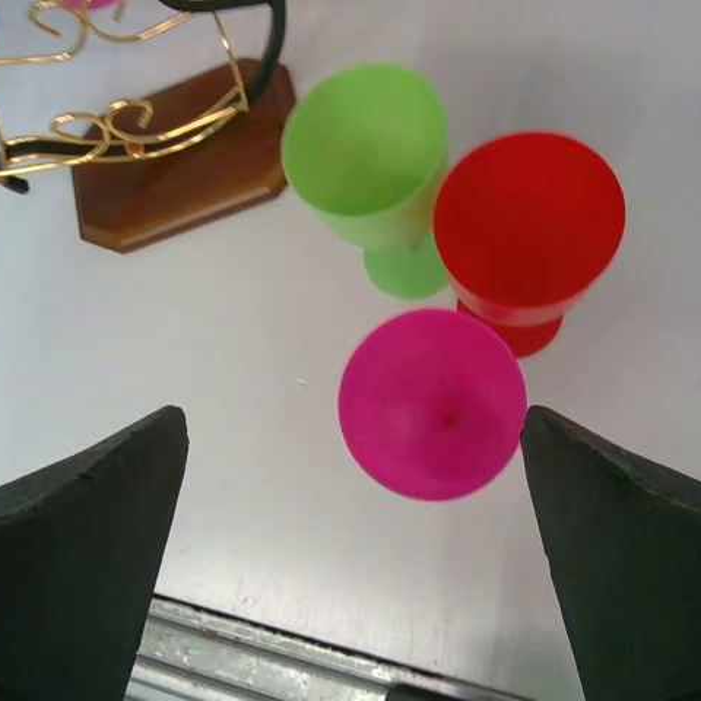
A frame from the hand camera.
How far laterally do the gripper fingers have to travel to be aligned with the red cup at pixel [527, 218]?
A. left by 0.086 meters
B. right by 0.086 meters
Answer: B
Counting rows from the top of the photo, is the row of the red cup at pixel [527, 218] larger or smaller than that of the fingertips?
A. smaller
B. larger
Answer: A
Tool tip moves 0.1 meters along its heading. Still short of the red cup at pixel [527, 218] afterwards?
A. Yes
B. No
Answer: A
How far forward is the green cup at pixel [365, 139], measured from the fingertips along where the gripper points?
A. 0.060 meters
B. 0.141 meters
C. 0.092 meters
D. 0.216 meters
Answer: D
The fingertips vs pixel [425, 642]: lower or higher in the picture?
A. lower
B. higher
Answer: B
